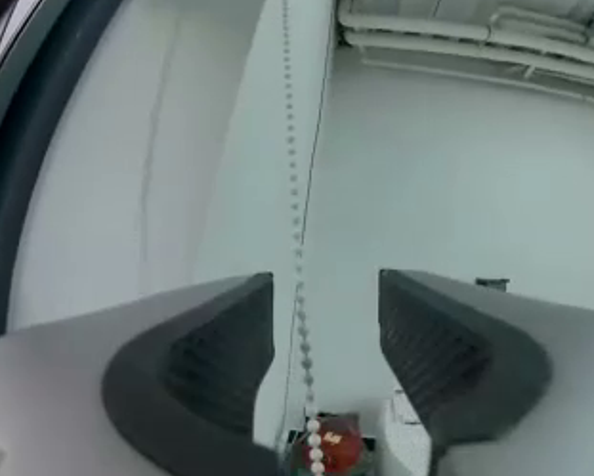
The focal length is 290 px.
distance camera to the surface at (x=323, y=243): 178.5 centimetres
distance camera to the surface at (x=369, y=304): 174.1 centimetres
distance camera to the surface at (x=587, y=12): 104.1 centimetres
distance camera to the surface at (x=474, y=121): 170.3 centimetres
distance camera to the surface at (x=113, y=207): 26.3 centimetres
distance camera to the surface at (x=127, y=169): 26.3 centimetres
